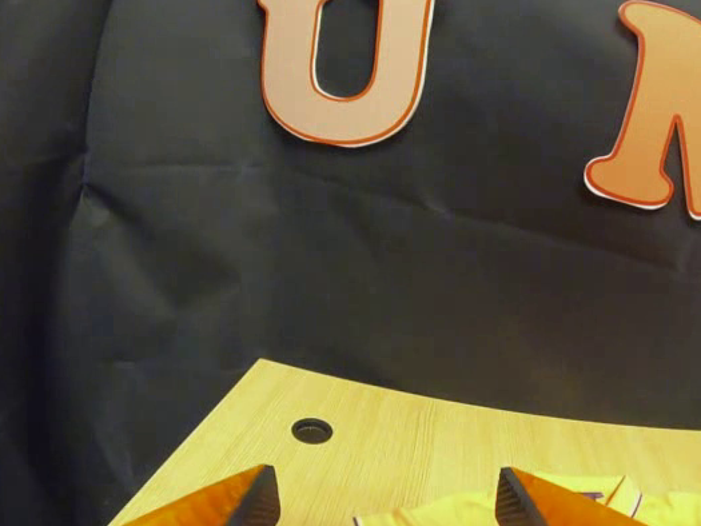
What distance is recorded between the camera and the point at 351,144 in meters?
0.540

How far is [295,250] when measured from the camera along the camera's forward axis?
62.2 centimetres

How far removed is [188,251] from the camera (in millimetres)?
635

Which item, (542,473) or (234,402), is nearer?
(542,473)

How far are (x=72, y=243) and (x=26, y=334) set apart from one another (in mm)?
187

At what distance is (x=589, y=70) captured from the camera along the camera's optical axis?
1.330 feet

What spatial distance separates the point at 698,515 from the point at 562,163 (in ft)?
1.785

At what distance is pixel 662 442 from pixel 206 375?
0.792 m

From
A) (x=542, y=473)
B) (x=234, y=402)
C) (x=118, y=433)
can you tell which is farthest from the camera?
(x=118, y=433)

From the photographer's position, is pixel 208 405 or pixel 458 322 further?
pixel 208 405

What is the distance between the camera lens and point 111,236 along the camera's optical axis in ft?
2.001

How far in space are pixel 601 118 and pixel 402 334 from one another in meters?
0.437

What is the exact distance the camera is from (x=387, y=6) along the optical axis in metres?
0.450

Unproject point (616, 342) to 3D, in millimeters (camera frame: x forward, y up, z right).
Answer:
(518, -125, 380)

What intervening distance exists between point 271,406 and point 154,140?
47.6 centimetres

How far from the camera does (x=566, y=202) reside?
47.9cm

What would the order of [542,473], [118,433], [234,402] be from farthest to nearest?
1. [118,433]
2. [234,402]
3. [542,473]

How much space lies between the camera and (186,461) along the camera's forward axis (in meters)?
0.430

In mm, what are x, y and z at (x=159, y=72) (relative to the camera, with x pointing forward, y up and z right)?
(540, 328, -293)

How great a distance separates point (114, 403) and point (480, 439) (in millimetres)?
631

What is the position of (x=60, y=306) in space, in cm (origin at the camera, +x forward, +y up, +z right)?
(59.8, -7.0, -49.2)

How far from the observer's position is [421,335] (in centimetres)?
60.9

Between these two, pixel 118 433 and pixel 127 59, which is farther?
pixel 118 433
